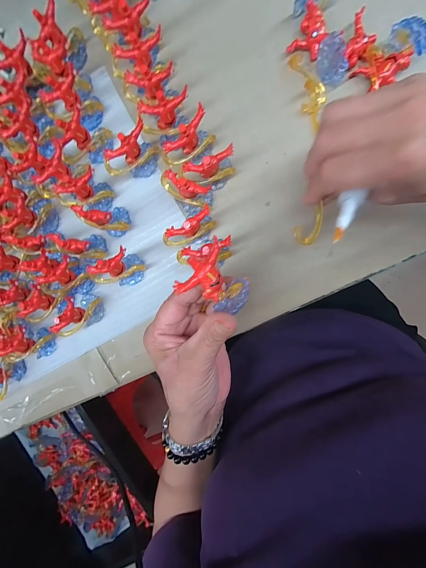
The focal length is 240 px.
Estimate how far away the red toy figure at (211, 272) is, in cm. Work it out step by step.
Endpoints: (215, 236), (215, 311)
Physical size ≈ 5.6 cm
Size in pixels = 311 - 236 = 75 px
Distance = focal length * physical size / size in pixels = 240 * 5.6 / 75 = 17.9 cm
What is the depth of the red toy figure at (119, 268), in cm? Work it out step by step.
Endpoints: (87, 267), (145, 267)
Physical size ≈ 6.2 cm
Size in pixels = 145 - 87 = 58 px
Distance = focal length * physical size / size in pixels = 240 * 6.2 / 58 = 25.7 cm
